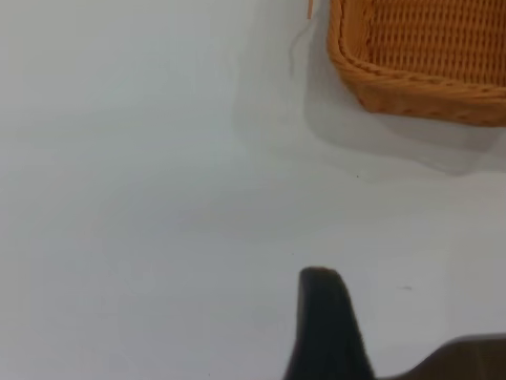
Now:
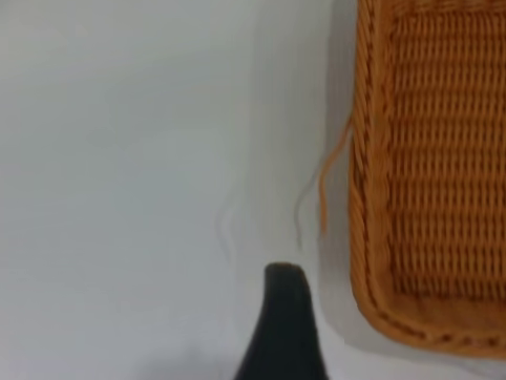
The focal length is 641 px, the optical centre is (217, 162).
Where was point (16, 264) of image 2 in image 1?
[55, 68]
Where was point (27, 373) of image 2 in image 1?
[55, 143]
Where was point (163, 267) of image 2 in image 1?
[176, 77]
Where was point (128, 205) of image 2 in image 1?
[152, 33]
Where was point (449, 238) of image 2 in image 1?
[416, 66]
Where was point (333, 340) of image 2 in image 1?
[312, 136]
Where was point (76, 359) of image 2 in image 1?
[96, 136]
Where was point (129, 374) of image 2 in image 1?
[139, 149]
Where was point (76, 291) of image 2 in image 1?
[102, 89]
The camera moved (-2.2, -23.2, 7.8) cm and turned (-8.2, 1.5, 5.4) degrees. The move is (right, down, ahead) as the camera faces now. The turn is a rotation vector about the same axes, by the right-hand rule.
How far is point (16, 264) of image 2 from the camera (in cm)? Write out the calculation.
In image 1: (55, 68)
Lens distortion: small
Without the rotation = (55, 68) rotated by (8.2, -1.5, -5.4) degrees = (19, -12)
Shift in y = -12 - 264 = -276 px
Pixels from centre = -12 - 162 = -174 px
Depth = (focal length * move down - pixels from centre * move ahead) / shift = (641 * (-23.2) - (-174) * 7.8) / (-276) = (-14871.2 - (-1357.2)) / (-276) = -13514 / (-276) = 49.0 cm
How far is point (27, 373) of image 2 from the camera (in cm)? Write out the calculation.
In image 1: (55, 143)
Lens distortion: small
Without the rotation = (55, 143) rotated by (8.2, -1.5, -5.4) degrees = (29, 66)
Shift in y = 66 - 373 = -307 px
Pixels from centre = 66 - 162 = -96 px
Depth = (focal length * move down - pixels from centre * move ahead) / shift = (641 * (-23.2) - (-96) * 7.8) / (-307) = (-14871.2 - (-748.8)) / (-307) = -14122.4 / (-307) = 46.0 cm
